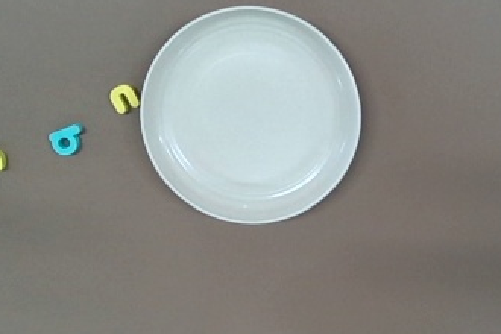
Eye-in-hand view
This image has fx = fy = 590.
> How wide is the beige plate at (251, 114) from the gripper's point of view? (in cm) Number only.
20.2
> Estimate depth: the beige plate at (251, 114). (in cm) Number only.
55.1
